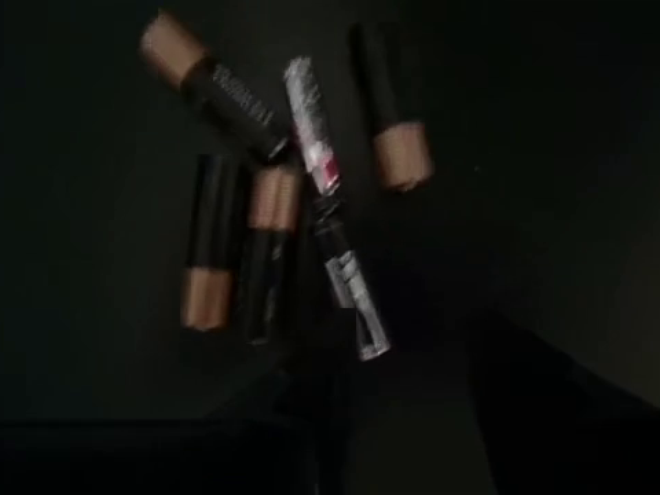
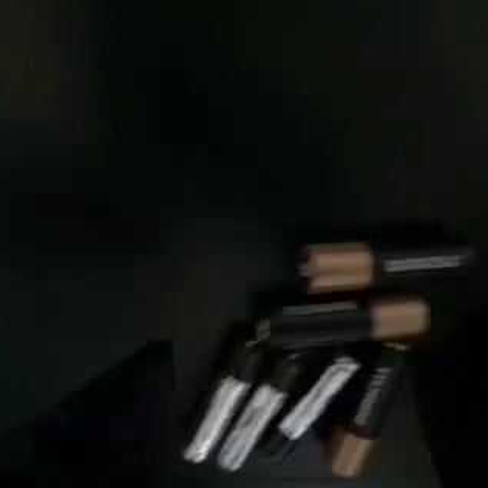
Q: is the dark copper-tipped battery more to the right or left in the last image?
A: right
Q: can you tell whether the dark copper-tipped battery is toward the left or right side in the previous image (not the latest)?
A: left
